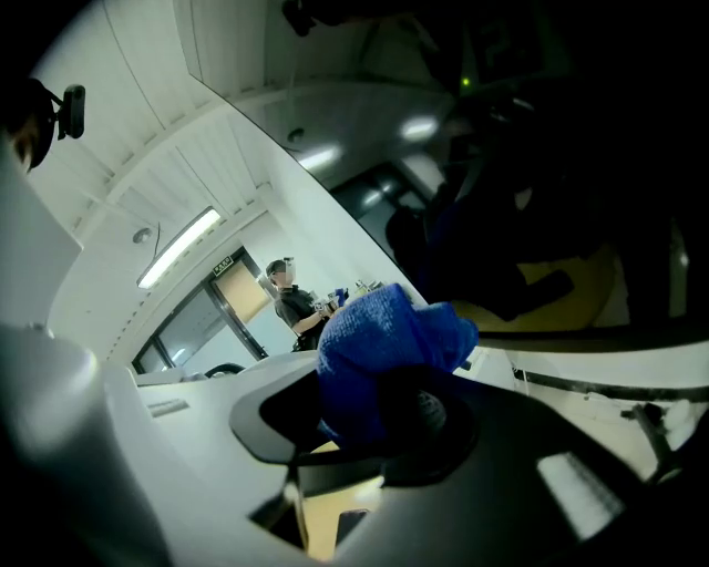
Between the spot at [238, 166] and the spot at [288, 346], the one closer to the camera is the spot at [238, 166].
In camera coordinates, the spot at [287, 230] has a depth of 7 ft.
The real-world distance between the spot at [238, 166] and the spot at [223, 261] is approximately 4 ft.
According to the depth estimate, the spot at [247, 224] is 7 ft from the camera.
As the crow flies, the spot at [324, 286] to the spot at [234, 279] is 5 ft.
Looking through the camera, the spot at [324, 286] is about 8 ft away.
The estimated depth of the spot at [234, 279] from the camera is 7 ft.
